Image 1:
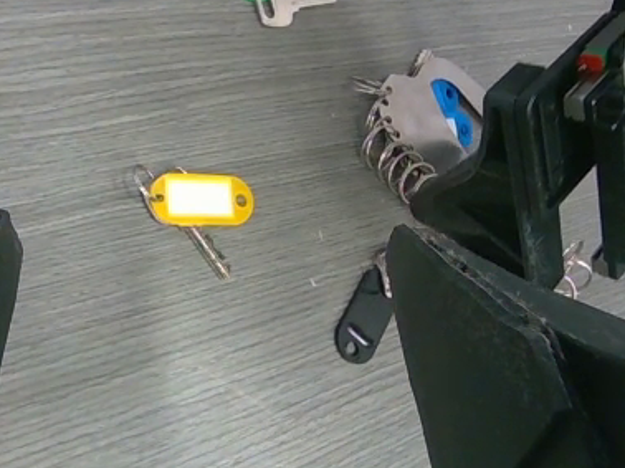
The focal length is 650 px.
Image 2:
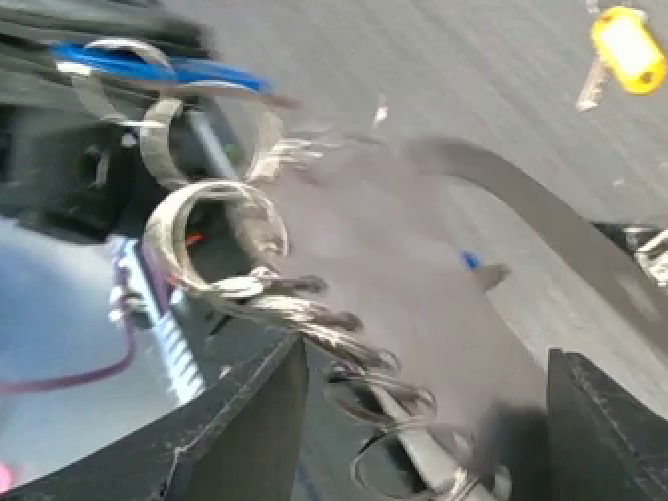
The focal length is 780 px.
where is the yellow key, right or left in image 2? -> Right.
